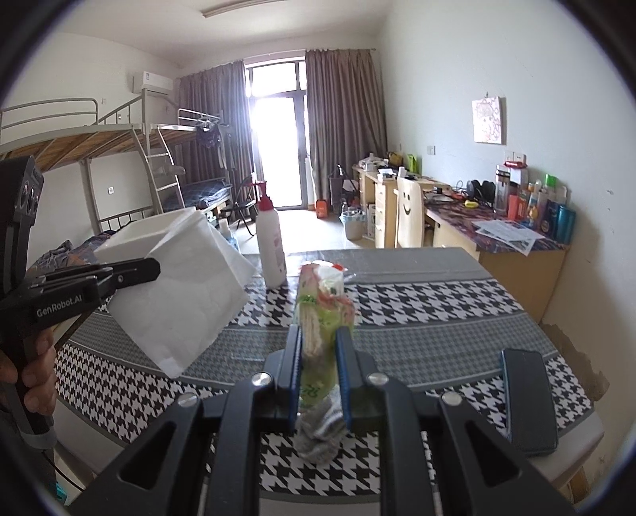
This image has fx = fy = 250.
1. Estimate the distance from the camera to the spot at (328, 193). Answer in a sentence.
Looking through the camera, the spot at (328, 193) is about 362.3 cm away.
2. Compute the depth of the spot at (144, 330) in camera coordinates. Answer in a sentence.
The distance between the lens and the spot at (144, 330) is 16.2 cm.
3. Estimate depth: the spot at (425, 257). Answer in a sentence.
From the lens, the spot at (425, 257) is about 54.4 cm away.
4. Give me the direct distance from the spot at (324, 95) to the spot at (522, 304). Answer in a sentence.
The actual distance between the spot at (324, 95) and the spot at (522, 304) is close to 371.7 cm.
